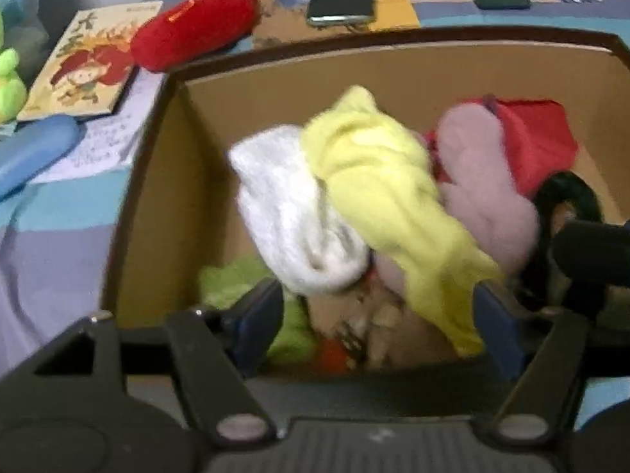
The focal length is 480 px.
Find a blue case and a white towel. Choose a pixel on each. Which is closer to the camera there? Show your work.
Blue case: pixel (24, 163), depth: about 38.2 cm
White towel: pixel (287, 221), depth: about 25.3 cm
Depths: 25.3 < 38.2
Answer: white towel
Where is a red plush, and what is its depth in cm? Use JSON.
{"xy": [204, 22], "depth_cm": 47.1}
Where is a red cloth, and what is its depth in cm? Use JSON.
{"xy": [537, 137], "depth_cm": 28.9}
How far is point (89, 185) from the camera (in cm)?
38.7
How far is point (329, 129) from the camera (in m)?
0.248
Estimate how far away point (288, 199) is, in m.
0.257
